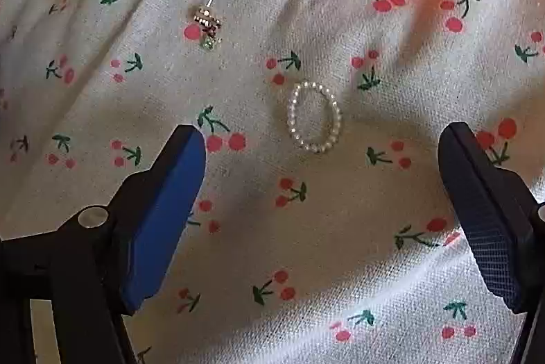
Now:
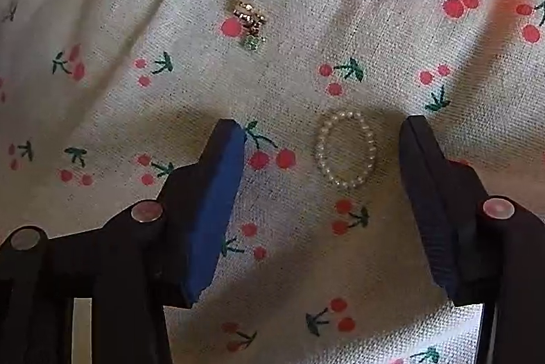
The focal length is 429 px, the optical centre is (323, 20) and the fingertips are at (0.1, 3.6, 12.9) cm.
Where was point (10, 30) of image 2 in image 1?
[12, 46]
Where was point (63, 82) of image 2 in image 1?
[54, 85]
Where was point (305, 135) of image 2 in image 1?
[254, 119]
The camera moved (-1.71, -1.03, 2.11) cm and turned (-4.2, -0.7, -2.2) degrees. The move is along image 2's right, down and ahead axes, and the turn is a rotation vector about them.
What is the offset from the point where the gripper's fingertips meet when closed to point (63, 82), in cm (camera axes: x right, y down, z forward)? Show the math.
In image 1: (54, 85)
Lens distortion: noticeable, but triangulation still works here
Corrected for the turn = (54, 85) rotated by (4.2, 0.7, 2.2) degrees = (62, 43)
Disparity in y = 43 − 82 = -39 px
Pixels from centre = 43 − 20 = 23 px
Depth = (focal length × move down − pixels from centre × move ahead) / disparity = (429 × (-1.03) − 23 × 2.11) / (-39) = (-441.87 − 48.53) / (-39) = -490.4 / (-39) = 12.6 cm
Right of the camera ≈ -8.9 cm
Down from the camera ≈ 2.1 cm
From the fingertips = (right, down, depth) − fingertips = (-8.9, 2.1, 12.6) − (0.1, 3.6, 12.9) = (-9.0, -1.5, -0.3) cm
Between the fingers? no
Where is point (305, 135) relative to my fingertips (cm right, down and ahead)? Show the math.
In image 1: (254, 119)
Lens distortion: small
Corrected for the turn = (254, 119) rotated by (4.2, 0.7, 2.2) degrees = (257, 84)
Disparity in y = 84 − 135 = -51 px
Pixels from centre = 84 − 20 = 64 px
Depth = (focal length × move down − pixels from centre × move ahead) / disparity = (429 × (-1.03) − 64 × 2.11) / (-51) = (-441.87 − 135.04) / (-51) = -576.91 / (-51) = 11.3 cm
Right of the camera = (x − centre x) × depth / focal length = (305 − 323) × 11.3 / 429 = -0.5 cm
Down from the camera = (y − centre y) × depth / focal length = (135 − 20) × 11.3 / 429 = 3.0 cm
From the fingertips = (right, down, depth) − fingertips = (-0.5, 3.0, 11.3) − (0.1, 3.6, 12.9) = (-0.6, -0.6, -1.6) cm
Between the fingers? yes
